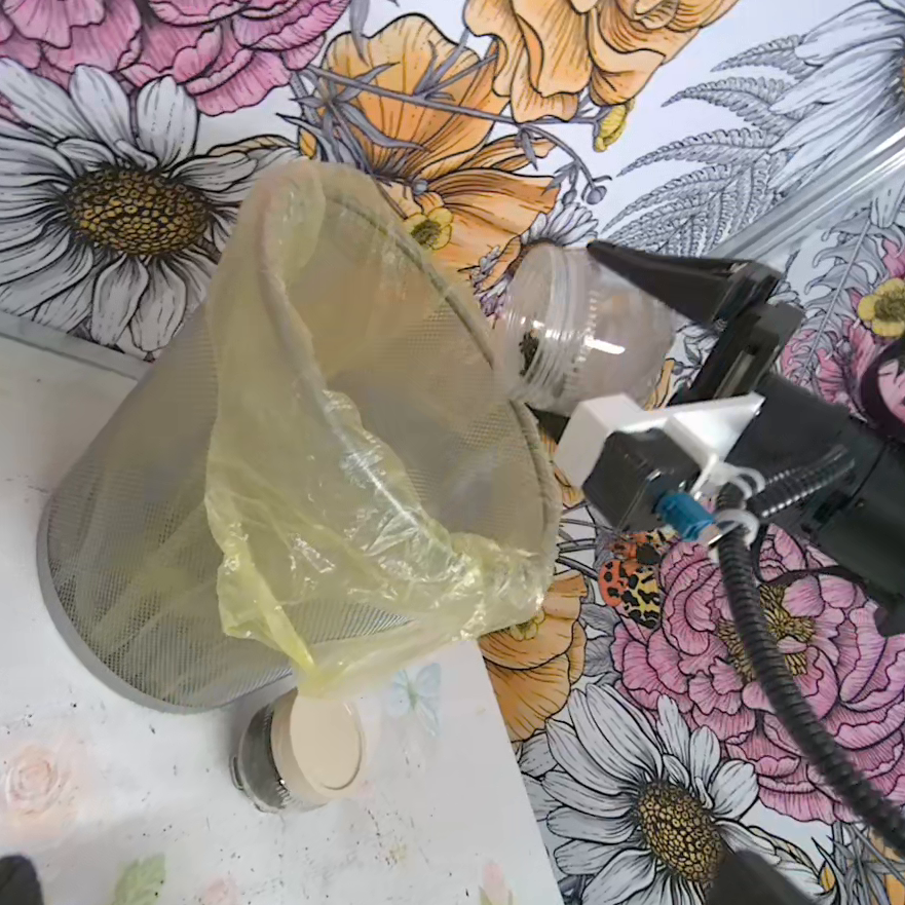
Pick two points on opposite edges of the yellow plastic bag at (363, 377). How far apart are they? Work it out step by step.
Physical size ≈ 28.7 cm
Edges: (333, 167), (404, 664)
Apparent size = √((404 − 333)² + (664 − 167)²) = 502 px
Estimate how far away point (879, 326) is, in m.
0.723
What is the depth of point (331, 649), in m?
0.342
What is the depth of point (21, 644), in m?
0.439
